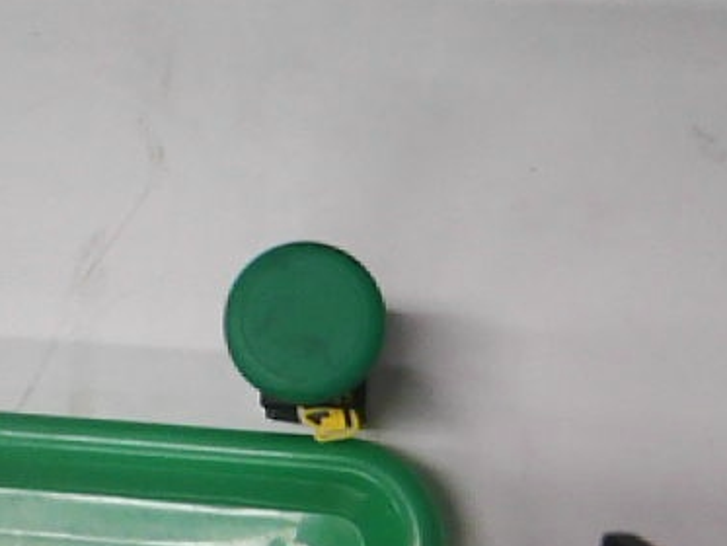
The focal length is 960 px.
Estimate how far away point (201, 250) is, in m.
0.310
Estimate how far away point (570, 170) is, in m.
0.307
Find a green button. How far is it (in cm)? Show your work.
Position in the image: (305, 311)
Edge pixels: (279, 398), (329, 246)
Span in pixels = sqrt((329 - 279)^2 + (398 - 246)^2) = 160 px
Physical span ≈ 3.8 cm
Distance = focal length * physical span / span in pixels = 960 * 3.8 / 160 = 22.8 cm
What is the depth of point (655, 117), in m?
0.308
